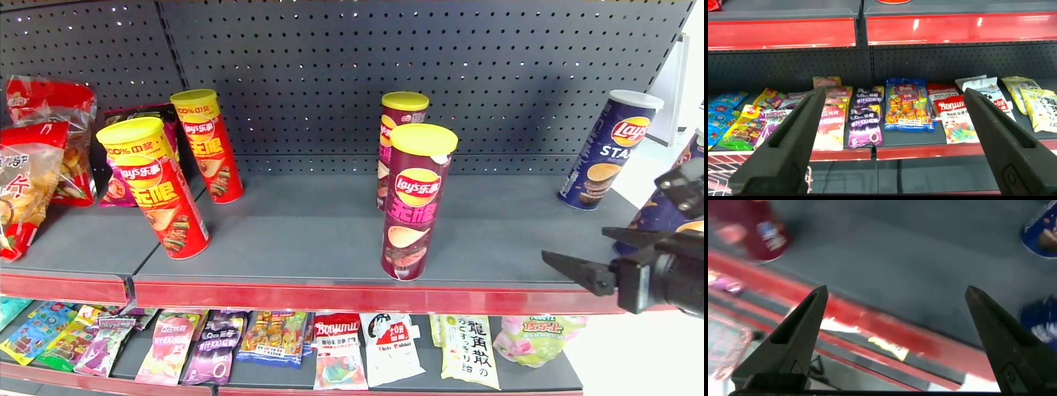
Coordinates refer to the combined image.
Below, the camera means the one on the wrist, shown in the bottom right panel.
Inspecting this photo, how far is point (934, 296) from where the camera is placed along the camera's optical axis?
22.4 cm

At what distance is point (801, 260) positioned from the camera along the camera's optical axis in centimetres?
23.5

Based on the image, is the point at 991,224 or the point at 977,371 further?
the point at 991,224

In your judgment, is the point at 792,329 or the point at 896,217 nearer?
the point at 792,329

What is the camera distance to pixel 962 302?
0.223m

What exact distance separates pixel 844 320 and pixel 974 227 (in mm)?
245

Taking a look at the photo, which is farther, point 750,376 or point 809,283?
point 809,283

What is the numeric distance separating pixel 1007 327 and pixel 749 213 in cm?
24.4

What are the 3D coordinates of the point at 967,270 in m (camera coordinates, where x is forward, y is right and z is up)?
(0.244, 0.116, 0.039)

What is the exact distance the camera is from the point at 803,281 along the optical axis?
0.222 meters

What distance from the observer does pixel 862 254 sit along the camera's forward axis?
24.6cm

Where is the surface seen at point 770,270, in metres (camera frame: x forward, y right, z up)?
(0.225, -0.142, 0.036)

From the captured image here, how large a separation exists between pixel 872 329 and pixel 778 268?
0.471ft

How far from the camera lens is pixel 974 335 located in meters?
0.206

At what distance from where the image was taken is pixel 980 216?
0.958ft

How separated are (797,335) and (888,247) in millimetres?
202

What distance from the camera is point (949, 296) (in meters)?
0.226
